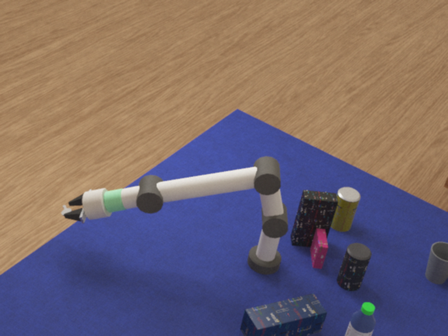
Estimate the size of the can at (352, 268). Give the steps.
Real span ≈ 13.2 cm
Opposite edges: (346, 290), (361, 244)
Span in the image = √((361 − 346)² + (290 − 244)²) = 48 px
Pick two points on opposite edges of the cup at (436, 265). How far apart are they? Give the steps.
Real span ≈ 11.4 cm
Opposite edges: (436, 242), (436, 283)
Span in the image = 283 − 242 = 41 px
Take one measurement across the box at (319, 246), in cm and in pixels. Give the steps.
Real span ≈ 10.8 cm
Opposite edges: (313, 267), (324, 230)
Span in the image = √((324 − 313)² + (267 − 230)²) = 39 px
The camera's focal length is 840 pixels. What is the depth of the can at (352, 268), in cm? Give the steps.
Depth = focal length × real span ÷ span in the image = 840 × 13.2 ÷ 48 = 231.0 cm
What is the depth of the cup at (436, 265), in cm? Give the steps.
Depth = focal length × real span ÷ span in the image = 840 × 11.4 ÷ 41 = 233.6 cm
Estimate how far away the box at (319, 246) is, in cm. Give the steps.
Depth = focal length × real span ÷ span in the image = 840 × 10.8 ÷ 39 = 232.6 cm
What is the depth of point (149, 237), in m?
2.308
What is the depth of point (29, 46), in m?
4.741
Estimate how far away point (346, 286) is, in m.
2.254
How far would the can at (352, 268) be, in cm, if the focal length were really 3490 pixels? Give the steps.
Depth = focal length × real span ÷ span in the image = 3490 × 13.2 ÷ 48 = 959.8 cm
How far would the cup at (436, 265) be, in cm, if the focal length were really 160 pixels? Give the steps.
Depth = focal length × real span ÷ span in the image = 160 × 11.4 ÷ 41 = 44.5 cm
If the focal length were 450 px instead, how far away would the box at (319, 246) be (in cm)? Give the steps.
Depth = focal length × real span ÷ span in the image = 450 × 10.8 ÷ 39 = 124.6 cm
